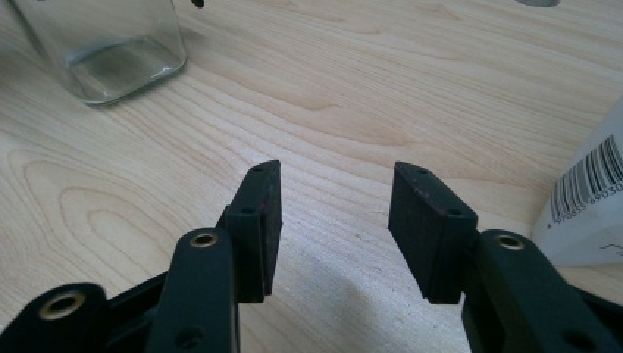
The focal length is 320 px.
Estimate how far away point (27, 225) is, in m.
0.140
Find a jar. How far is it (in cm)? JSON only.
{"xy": [110, 50], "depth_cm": 22.3}
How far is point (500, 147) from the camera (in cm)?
17.8
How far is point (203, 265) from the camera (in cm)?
6.1
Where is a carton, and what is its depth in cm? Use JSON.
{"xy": [588, 199], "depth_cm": 11.7}
